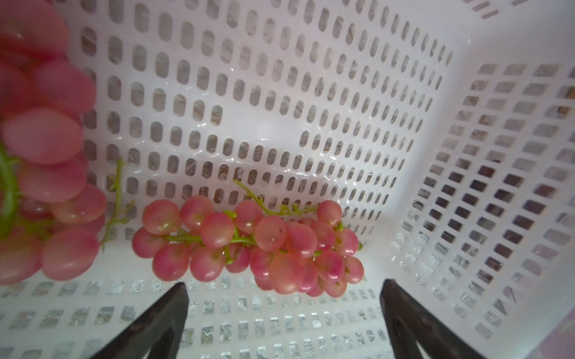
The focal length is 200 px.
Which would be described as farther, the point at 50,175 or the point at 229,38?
the point at 229,38

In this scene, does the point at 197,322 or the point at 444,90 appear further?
the point at 444,90

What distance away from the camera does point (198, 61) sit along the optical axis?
10.4 centimetres

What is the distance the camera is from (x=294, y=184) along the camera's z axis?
150 mm

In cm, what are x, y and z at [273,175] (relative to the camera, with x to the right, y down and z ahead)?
(-0.8, -0.1, 14.2)

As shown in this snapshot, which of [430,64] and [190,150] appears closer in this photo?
[190,150]

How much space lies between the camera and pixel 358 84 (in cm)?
13.6

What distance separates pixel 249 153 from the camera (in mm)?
131

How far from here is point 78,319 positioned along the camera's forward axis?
0.342ft

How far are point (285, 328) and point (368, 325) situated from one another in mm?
66

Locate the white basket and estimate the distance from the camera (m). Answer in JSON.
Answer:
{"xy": [310, 93], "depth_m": 0.128}

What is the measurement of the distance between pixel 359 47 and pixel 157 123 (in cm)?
12.8

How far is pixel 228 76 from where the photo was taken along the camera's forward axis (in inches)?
4.37

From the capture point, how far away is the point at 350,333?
0.469ft

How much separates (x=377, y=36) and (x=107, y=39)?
14.6cm

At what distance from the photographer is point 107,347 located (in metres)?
0.061

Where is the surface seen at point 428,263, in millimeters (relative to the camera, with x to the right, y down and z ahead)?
(117, 66, 164)

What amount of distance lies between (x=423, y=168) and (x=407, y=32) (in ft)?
0.318
